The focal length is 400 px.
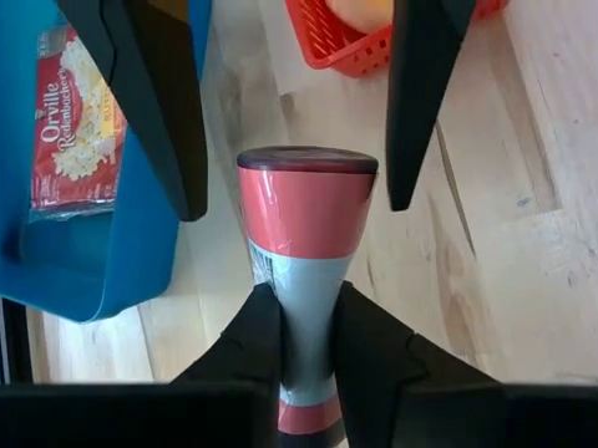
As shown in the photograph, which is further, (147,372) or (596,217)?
(147,372)

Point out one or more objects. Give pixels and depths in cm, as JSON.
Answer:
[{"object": "bottle", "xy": [305, 218], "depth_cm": 7.5}]

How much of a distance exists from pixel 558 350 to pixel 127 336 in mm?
275

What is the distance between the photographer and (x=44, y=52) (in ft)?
1.045

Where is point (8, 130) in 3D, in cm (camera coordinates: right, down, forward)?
(-24.4, -7.9, 32.0)

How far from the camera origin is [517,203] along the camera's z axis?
0.700ft

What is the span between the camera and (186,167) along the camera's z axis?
89 mm

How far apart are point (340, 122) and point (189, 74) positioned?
171 millimetres

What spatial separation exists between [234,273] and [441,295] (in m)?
0.128

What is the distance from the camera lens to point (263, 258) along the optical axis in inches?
3.29

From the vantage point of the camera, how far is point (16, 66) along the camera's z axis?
1.052 feet

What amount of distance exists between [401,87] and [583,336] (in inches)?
7.60

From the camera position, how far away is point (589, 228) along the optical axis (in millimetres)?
202

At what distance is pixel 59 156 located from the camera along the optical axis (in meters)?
0.297

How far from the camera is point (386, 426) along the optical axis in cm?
6.6

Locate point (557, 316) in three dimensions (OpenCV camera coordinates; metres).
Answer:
(0.126, 0.045, 0.204)

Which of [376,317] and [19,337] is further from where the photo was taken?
[19,337]

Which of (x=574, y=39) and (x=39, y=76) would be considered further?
(x=39, y=76)
